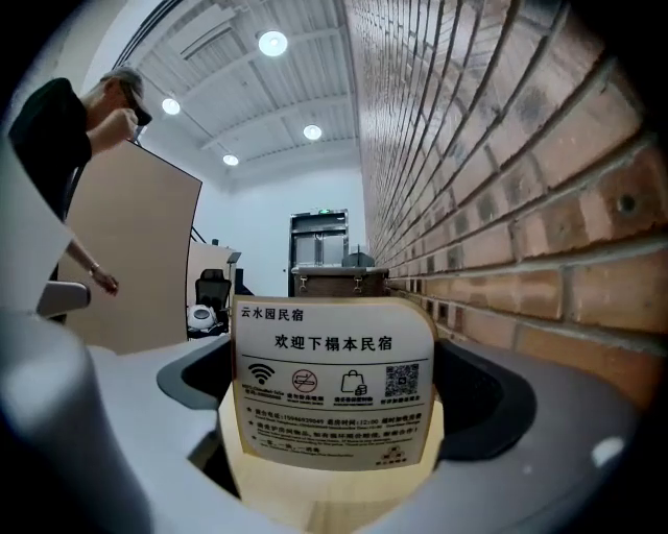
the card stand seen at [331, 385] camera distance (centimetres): 6.6
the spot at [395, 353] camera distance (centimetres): 6.8
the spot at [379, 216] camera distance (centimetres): 139.5
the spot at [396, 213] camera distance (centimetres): 76.2
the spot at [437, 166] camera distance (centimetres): 29.2
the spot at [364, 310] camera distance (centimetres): 7.6
